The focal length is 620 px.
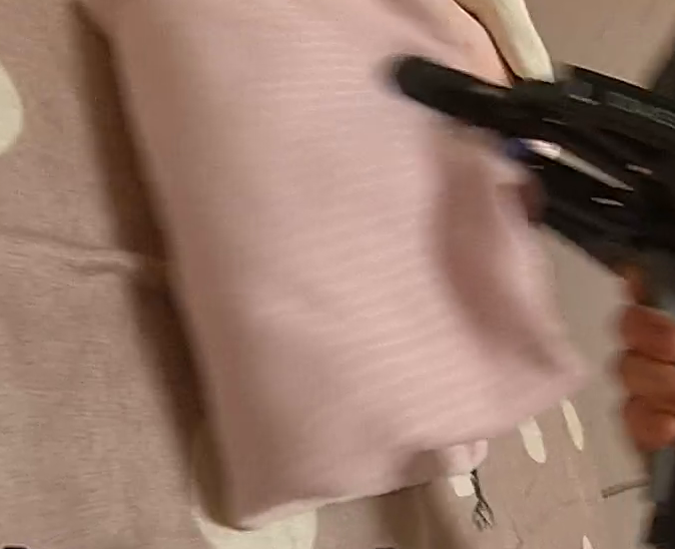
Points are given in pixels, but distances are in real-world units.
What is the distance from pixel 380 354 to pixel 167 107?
111mm

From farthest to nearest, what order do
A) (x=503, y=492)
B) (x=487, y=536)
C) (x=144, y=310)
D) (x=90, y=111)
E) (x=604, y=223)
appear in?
(x=503, y=492) > (x=487, y=536) > (x=90, y=111) > (x=144, y=310) > (x=604, y=223)

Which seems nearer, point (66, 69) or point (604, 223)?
point (604, 223)

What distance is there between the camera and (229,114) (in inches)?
7.90

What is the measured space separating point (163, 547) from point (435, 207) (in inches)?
5.86

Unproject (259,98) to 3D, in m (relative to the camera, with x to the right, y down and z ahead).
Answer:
(-0.024, -0.062, 0.207)

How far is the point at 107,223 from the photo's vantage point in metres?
0.210

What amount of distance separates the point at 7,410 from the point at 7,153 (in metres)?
0.093

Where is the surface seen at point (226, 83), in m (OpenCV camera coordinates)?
(-0.035, -0.067, 0.205)

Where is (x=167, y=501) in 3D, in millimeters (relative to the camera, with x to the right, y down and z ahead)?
(-52, 70, 175)

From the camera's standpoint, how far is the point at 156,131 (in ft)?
0.677

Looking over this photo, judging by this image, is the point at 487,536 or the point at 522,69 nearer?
the point at 487,536

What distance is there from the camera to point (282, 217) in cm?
19.7

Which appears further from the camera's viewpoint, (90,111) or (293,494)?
(90,111)

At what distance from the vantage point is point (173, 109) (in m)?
0.204

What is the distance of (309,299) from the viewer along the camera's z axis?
192 millimetres

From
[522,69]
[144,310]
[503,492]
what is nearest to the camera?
[144,310]

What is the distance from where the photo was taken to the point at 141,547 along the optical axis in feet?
0.522

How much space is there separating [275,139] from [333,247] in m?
0.041

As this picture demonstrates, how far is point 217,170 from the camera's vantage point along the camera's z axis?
195 millimetres

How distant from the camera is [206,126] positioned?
19.9 centimetres

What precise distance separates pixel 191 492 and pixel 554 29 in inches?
60.31

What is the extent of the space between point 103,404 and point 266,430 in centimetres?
5.1
